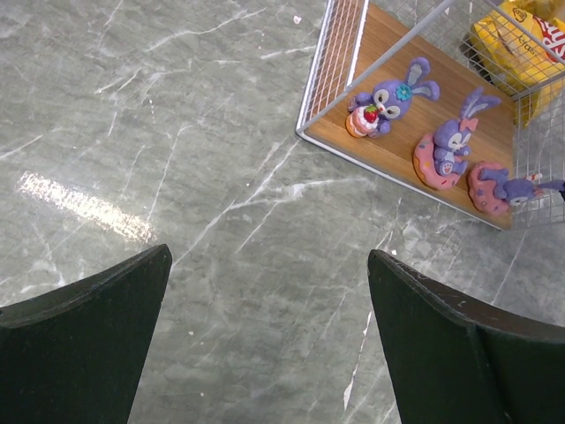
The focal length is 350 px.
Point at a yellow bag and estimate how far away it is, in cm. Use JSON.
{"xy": [513, 57], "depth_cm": 44.6}
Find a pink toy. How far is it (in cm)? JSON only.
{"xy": [422, 159], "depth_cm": 35.0}
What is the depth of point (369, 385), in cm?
30.9
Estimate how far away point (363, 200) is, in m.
0.344
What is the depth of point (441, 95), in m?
0.408
